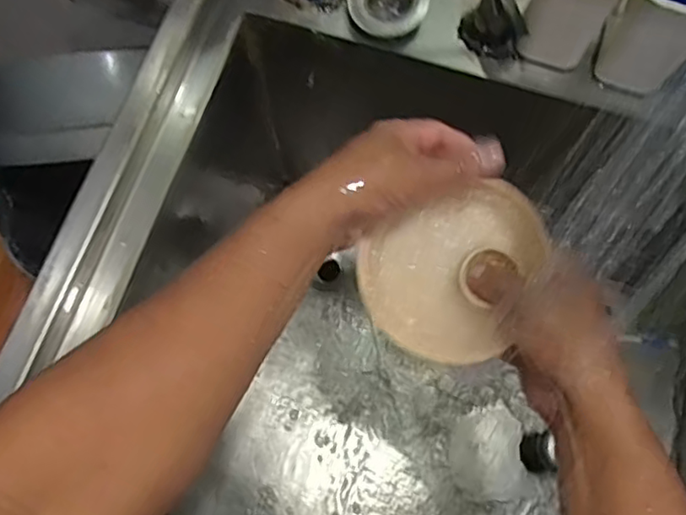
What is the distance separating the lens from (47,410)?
29.2 cm

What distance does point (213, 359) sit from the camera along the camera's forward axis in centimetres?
32.6

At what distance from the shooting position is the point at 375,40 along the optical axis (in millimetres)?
560

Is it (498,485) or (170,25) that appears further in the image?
(498,485)

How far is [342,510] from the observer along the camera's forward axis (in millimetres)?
810

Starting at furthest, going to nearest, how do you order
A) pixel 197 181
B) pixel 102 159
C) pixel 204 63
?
pixel 197 181 > pixel 204 63 > pixel 102 159

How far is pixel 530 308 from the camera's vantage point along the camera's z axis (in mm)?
379

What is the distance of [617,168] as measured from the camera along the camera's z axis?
1.830 ft

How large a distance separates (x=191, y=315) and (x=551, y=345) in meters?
0.21

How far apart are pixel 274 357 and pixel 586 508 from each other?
1.906 feet

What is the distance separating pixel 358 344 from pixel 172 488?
0.57 metres

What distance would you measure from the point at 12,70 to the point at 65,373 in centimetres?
61.7

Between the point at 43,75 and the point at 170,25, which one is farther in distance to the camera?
the point at 43,75

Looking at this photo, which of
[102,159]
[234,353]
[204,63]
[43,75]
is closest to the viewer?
[234,353]

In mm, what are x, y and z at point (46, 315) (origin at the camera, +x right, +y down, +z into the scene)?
(-214, 42, 455)

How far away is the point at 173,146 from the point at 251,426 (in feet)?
1.47

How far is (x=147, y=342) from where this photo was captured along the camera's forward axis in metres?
0.32

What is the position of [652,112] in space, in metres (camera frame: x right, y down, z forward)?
(0.269, -0.126, 0.530)

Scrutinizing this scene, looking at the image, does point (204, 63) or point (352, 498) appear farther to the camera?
point (352, 498)

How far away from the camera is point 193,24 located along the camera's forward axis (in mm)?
556

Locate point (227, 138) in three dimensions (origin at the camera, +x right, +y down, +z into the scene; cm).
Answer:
(-12.2, -12.6, 65.7)

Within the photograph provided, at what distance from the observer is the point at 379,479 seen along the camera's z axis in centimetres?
81.8

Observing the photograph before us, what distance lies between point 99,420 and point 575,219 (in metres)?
0.45
